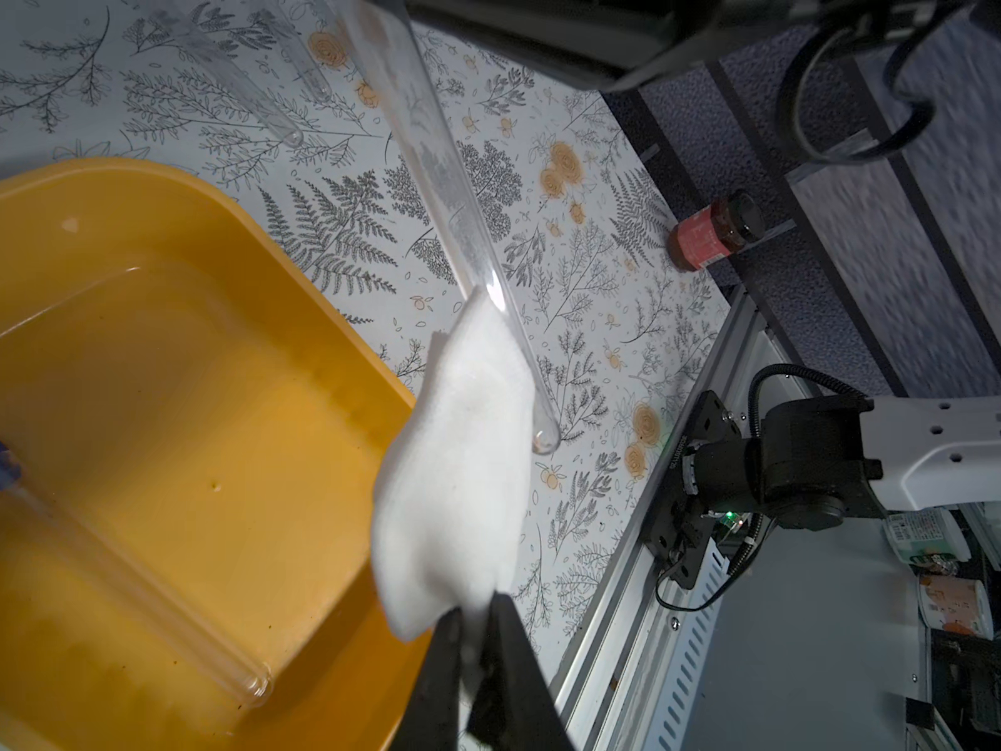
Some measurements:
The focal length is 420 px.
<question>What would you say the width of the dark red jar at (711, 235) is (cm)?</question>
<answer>5.6 centimeters or so.</answer>
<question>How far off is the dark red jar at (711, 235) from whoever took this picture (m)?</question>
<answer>Somewhere near 0.463 meters.</answer>
